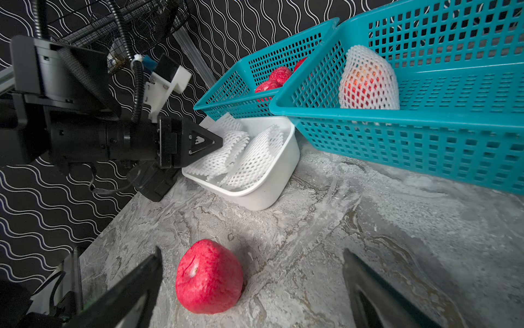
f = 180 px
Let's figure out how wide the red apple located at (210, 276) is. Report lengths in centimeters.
7.8 cm

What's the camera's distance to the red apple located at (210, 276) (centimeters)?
19.4 cm

